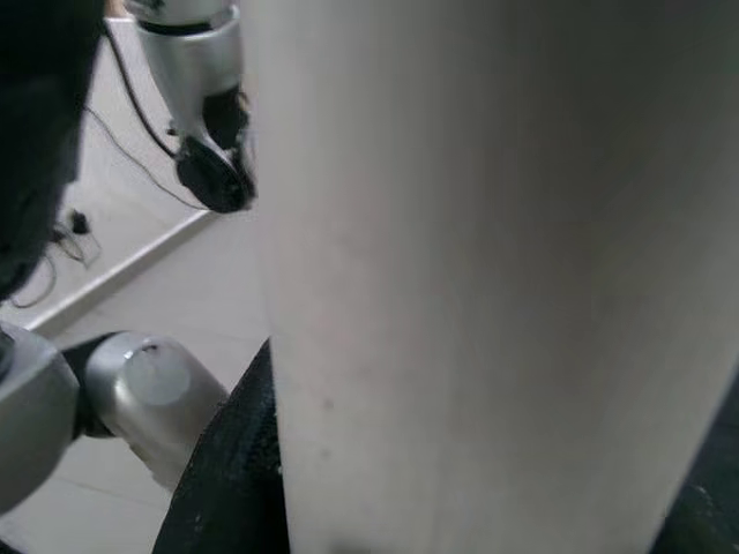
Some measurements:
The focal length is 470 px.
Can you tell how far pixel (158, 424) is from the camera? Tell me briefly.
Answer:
Around 356 mm.
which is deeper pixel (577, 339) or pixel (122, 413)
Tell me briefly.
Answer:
pixel (122, 413)
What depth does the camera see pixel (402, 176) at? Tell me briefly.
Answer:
It's 45 mm away.
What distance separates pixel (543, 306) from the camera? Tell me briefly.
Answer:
Approximately 48 mm.
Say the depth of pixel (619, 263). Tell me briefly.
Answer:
Roughly 46 mm from the viewpoint.
